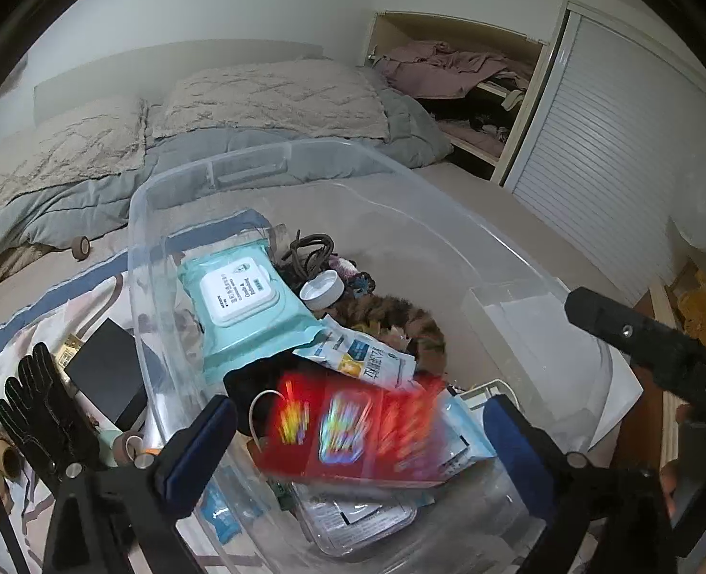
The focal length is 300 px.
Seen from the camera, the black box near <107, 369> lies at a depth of 22.6 centimetres.
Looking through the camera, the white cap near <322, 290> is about 31.5 centimetres away.
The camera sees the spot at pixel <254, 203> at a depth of 55.9 centimetres.
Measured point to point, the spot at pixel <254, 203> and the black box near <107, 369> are 42.3 centimetres apart.
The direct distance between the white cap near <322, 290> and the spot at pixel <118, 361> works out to 24.8 centimetres.
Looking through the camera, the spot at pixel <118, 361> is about 23.7 centimetres away.
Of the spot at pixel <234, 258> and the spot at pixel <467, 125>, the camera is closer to the spot at pixel <234, 258>.
